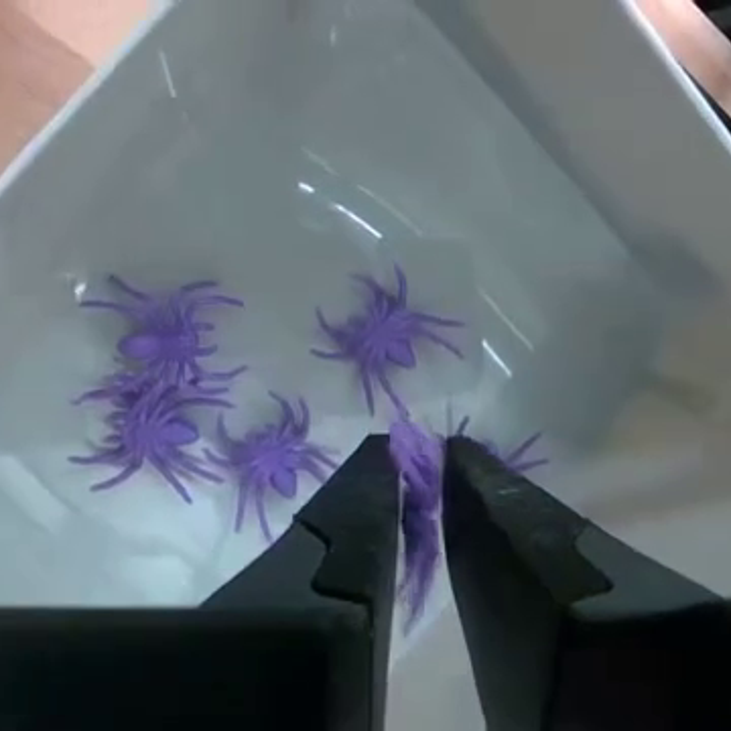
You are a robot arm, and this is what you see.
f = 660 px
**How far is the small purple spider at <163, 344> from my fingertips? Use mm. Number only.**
66

